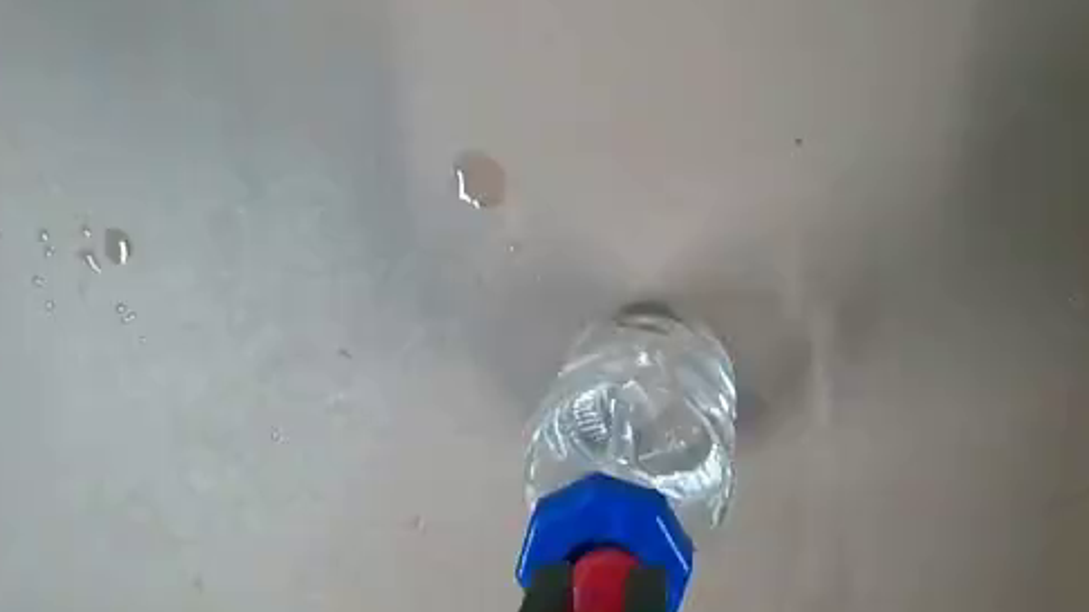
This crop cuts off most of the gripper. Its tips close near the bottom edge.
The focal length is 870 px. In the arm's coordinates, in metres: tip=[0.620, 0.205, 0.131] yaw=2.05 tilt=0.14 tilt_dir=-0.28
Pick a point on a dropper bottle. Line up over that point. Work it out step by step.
Dropper bottle: at (630, 413)
Going straight down, the gripper lands at: (615, 561)
Error right in the image ≈ -0.002 m
Error up in the image ≈ 0.016 m
Image right, in the arm's axes = (cos(yaw), sin(yaw)) = (cos(2.05), sin(2.05)) = (-0.461, 0.887)
Image up, in the arm's axes = (-sin(yaw), cos(yaw)) = (-0.887, -0.461)
Move = error right · image right + error up · image up = -0.002 · (-0.461, 0.887) + 0.016 · (-0.887, -0.461) = (-0.013, -0.009) m
New position = tip + move = (0.620, 0.205) + (-0.013, -0.009) = (0.607, 0.196) m
Distance to move = √((-0.013)² + (-0.009)²) = 0.016 m
Lined up to begin with (within 0.02 m)? 0.016 < 0.02, so yes
